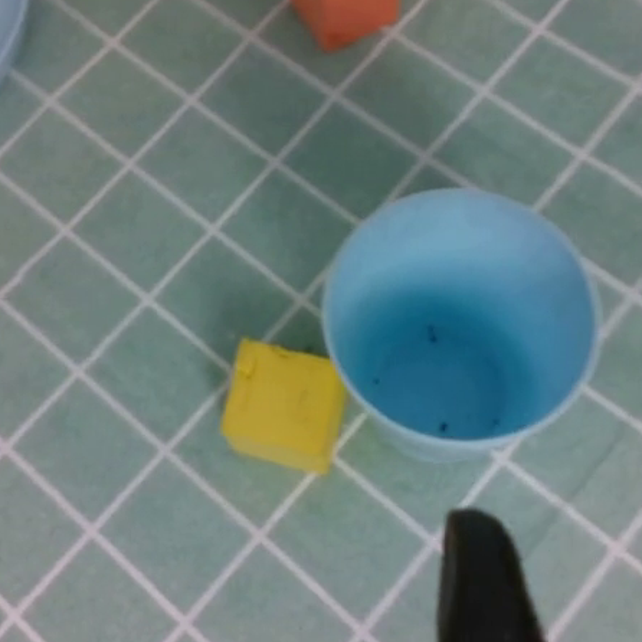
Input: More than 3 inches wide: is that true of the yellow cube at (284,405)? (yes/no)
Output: no
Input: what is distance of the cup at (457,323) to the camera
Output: roughly 35.0 centimetres
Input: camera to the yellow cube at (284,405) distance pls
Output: roughly 32.2 centimetres
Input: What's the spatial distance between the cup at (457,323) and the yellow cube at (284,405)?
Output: roughly 8.1 centimetres
